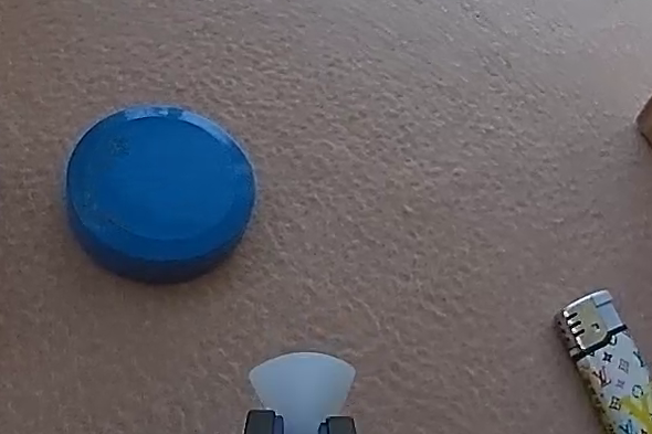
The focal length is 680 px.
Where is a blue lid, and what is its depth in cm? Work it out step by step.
Position in the image: (163, 190)
Opposite edges: (65, 194), (254, 194)
Size in the image = 254 - 65 = 189 px
Physical size ≈ 4.9 cm
Depth = focal length × physical size / size in the image = 680 × 4.9 / 189 = 17.6 cm
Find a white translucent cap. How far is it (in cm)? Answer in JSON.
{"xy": [304, 389], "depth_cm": 12.6}
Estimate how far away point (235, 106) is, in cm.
20.7
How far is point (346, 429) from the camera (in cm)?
11.4
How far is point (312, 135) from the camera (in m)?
0.210
